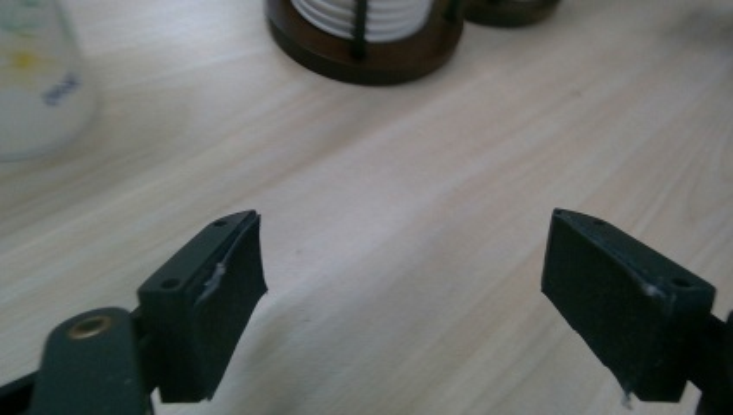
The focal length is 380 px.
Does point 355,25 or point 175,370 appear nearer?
point 175,370

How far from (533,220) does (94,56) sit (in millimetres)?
207

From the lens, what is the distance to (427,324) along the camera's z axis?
0.422 feet

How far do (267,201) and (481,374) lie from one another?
0.097 meters

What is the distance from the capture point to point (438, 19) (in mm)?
201

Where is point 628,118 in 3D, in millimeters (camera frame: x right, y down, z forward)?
(141, -48, 201)

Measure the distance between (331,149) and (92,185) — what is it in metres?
0.090

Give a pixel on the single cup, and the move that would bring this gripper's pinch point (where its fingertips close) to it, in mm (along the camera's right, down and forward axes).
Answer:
(35, 82), offset (-120, -49, 11)

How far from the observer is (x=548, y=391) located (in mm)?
123

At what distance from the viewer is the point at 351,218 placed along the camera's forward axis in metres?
0.145

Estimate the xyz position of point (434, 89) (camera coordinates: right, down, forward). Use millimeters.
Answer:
(34, -60, 190)

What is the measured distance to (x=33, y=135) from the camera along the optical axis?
13.9 cm

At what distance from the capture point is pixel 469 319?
5.18 inches

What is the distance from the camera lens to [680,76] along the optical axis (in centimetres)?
22.9

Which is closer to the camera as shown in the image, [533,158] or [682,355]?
[682,355]

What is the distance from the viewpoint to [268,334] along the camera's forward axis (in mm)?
120

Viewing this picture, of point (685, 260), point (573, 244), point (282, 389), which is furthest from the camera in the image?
point (685, 260)

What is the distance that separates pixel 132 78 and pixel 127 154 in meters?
0.043
